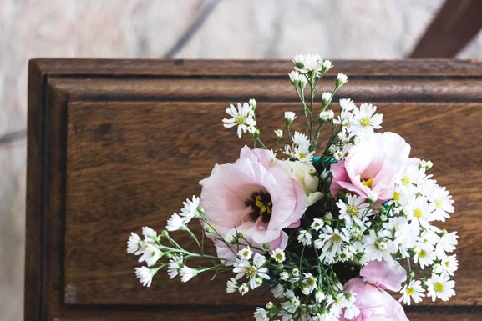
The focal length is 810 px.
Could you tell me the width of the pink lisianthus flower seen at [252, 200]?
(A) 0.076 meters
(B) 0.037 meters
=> A
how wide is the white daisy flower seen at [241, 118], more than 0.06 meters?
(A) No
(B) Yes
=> A
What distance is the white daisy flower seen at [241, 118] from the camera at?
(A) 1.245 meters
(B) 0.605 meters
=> B
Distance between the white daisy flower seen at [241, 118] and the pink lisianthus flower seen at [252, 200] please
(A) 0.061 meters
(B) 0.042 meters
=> A
